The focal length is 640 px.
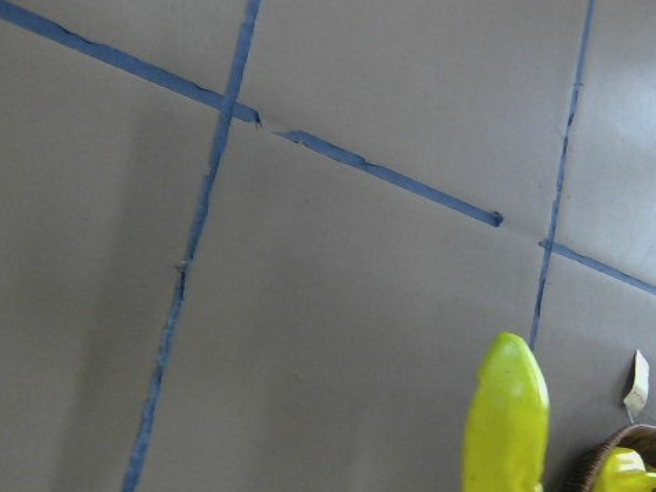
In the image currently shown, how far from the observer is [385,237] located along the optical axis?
51.0cm

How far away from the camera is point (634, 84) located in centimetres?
76.9

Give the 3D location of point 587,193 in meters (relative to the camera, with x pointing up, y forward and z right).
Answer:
(0.058, 0.709, 0.284)

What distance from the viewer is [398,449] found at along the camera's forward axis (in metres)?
0.530

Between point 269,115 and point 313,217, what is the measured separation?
0.079 meters

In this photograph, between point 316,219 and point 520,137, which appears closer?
point 316,219

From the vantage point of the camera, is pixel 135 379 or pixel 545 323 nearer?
pixel 135 379

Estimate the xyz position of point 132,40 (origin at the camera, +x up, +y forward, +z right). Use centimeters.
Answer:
(12.0, 36.8, -11.4)

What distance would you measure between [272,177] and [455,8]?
24.6 centimetres

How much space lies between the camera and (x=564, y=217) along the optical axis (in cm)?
67.9

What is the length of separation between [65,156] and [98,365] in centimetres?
11.9

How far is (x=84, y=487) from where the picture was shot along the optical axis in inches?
14.28

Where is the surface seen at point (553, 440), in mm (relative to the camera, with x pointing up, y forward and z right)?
(-203, 680, 235)

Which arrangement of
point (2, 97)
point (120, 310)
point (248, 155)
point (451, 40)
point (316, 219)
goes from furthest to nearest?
point (451, 40)
point (316, 219)
point (248, 155)
point (120, 310)
point (2, 97)

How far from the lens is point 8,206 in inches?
12.99

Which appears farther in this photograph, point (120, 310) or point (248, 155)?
point (248, 155)

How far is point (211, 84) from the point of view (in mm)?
403

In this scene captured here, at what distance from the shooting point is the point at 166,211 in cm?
38.7

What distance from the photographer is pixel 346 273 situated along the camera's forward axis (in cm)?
48.4

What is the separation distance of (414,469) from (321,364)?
14.4cm

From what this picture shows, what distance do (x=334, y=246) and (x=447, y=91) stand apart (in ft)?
0.595

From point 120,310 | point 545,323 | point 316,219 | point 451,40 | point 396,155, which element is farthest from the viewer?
point 545,323

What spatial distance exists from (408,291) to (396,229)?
0.176 ft
